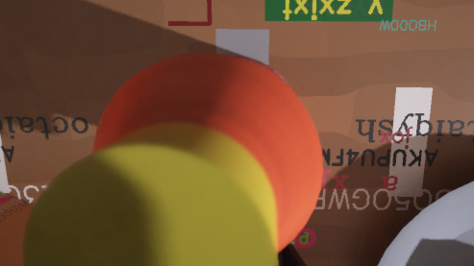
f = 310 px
the point at 94,76 side relative to gripper (left/right): left
gripper tip distance to the bottle: 8 centimetres
finger alignment to the point at 37,169: left: 10 centimetres; up: 1 centimetre
lens-to-point at 37,169 distance: 15 centimetres
depth to the point at 94,76: 14 centimetres
